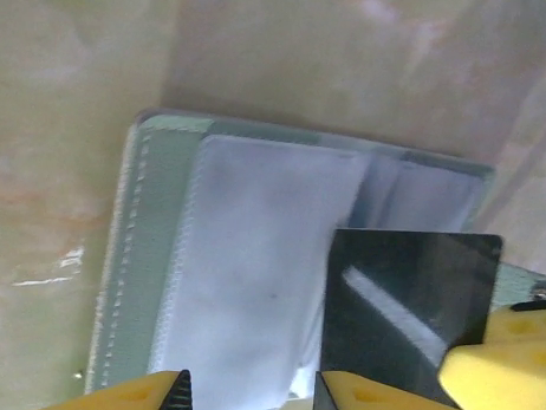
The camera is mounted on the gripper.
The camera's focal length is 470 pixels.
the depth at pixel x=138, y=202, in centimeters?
Estimated at 10.9 cm.
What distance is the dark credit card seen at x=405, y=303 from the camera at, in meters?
Somewhere near 0.155 m.
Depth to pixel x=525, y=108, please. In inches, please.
8.2 in.
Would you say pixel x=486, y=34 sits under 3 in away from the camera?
nope
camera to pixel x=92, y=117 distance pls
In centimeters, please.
I'd estimate 9.8 cm.
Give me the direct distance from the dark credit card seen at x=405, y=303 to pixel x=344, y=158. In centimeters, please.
That's roughly 5.3 cm.
